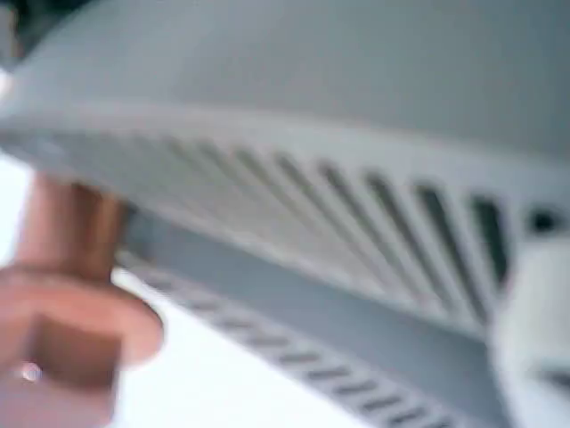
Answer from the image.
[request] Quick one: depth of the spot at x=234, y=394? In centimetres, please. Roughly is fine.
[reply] Roughly 23 centimetres.
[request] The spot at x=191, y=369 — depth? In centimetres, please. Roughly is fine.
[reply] Roughly 24 centimetres.
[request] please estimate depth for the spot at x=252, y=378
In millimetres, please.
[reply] Roughly 235 millimetres.
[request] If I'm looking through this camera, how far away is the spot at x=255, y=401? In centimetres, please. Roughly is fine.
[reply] Roughly 23 centimetres.
